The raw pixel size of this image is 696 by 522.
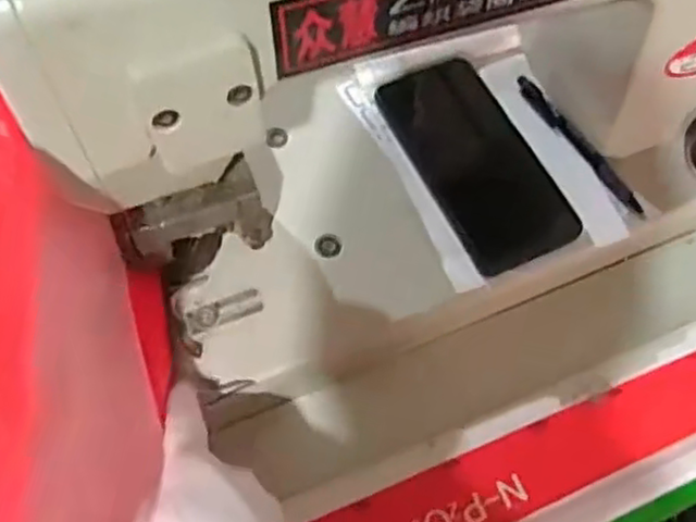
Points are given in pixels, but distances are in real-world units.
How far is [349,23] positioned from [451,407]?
0.264 m

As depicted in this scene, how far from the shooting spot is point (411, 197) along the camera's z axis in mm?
514

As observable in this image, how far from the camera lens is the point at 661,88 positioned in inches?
18.70

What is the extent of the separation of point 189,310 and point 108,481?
11.6cm

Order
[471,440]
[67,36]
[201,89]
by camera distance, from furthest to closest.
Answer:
[471,440], [201,89], [67,36]

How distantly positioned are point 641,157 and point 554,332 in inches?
5.43

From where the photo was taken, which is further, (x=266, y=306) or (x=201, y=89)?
(x=266, y=306)

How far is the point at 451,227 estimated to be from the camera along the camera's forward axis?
50.1 centimetres

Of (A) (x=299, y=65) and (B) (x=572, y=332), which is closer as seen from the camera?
(A) (x=299, y=65)

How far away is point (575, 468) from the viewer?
471 mm

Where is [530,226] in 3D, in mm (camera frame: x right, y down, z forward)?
(149, -28, 607)

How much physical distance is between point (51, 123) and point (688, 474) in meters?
0.419

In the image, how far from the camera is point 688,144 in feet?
1.722

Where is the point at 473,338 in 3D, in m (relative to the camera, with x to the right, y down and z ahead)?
(0.086, 0.053, 0.509)

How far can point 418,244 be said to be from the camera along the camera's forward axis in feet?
1.638

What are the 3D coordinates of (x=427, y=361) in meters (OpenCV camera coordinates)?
(0.054, 0.068, 0.504)

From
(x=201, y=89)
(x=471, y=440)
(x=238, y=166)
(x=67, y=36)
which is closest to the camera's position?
(x=67, y=36)

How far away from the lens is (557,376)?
0.503 m

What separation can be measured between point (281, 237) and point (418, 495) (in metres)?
0.187

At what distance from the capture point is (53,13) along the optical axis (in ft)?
0.913

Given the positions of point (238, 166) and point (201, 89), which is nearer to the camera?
point (201, 89)

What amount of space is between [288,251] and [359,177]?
7.8 cm

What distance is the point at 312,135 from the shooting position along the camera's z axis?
1.799 ft
